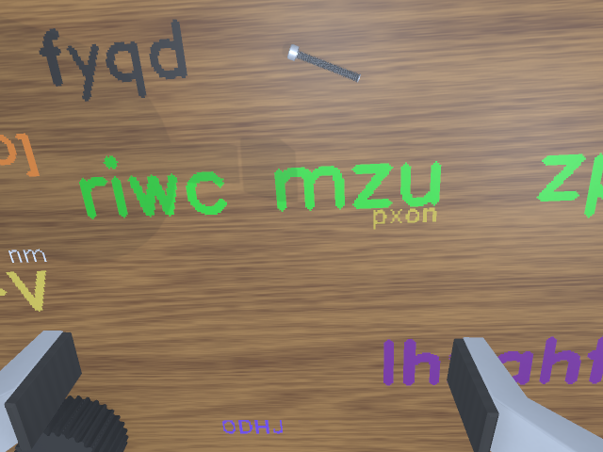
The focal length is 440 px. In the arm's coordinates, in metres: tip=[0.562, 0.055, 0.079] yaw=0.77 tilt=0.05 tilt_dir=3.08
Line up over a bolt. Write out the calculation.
Bolt: pixel (312, 59)
Spot straight below the gripper: (291, 219)
Gap right in the image ~ 0.007 m
Gap up in the image ~ 0.056 m
Image right, in the arm's axes = (cos(yaw), sin(yaw)) = (cos(0.77), sin(0.77)) = (0.718, 0.696)
Image up, in the arm's axes = (-sin(yaw), cos(yaw)) = (-0.696, 0.718)
Move = gap right * image right + gap up * image up = 0.007 * (0.718, 0.696) + 0.056 * (-0.696, 0.718) = (-0.034, 0.045) m
Goal = tip + move = (0.562, 0.055) + (-0.034, 0.045) = (0.528, 0.100) m
Length of the move = sqrt((-0.034)**2 + 0.045**2) = 0.056 m
Lined up before the move (within 0.02 m)? 0.056 >= 0.02, so no
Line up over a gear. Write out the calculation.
Gear: pixel (82, 428)
Spot straight below the gripper: (291, 219)
Gap right in the image ~ -0.090 m
Gap up in the image ~ -0.095 m
Image right, in the arm's axes = (cos(yaw), sin(yaw)) = (cos(0.77), sin(0.77)) = (0.718, 0.696)
Image up, in the arm's axes = (-sin(yaw), cos(yaw)) = (-0.696, 0.718)
Move = gap right * image right + gap up * image up = -0.090 * (0.718, 0.696) + (-0.095) * (-0.696, 0.718) = (0.002, -0.131) m
Goal = tip + move = (0.562, 0.055) + (0.002, -0.131) = (0.564, -0.076) m
Length of the move = sqrt(0.002**2 + (-0.131)**2) = 0.131 m
Lined up before the move (within 0.02 m)? 0.131 >= 0.02, so no
